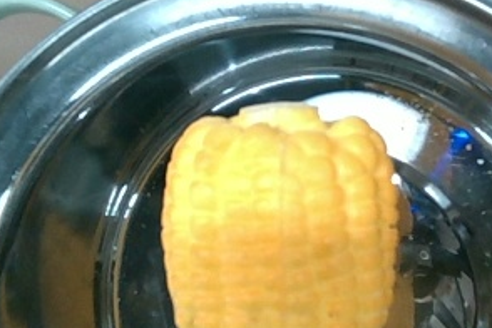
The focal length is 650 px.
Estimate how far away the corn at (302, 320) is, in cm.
12.5
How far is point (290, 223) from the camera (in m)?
0.12
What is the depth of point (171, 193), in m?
0.12
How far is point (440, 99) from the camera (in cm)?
23.2
